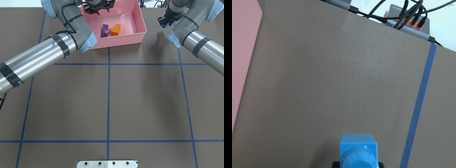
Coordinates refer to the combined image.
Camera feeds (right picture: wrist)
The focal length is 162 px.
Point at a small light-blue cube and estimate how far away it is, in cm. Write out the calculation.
Position in the image: (358, 147)
Opposite edges: (339, 150), (377, 150)
Apparent size = 377 − 339 = 38 px
Real size ≈ 3.2 cm
Depth = focal length × real size / apparent size = 162 × 3.2 / 38 = 13.6 cm
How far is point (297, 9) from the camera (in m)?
0.231
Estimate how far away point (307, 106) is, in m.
0.212
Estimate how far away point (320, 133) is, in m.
0.208
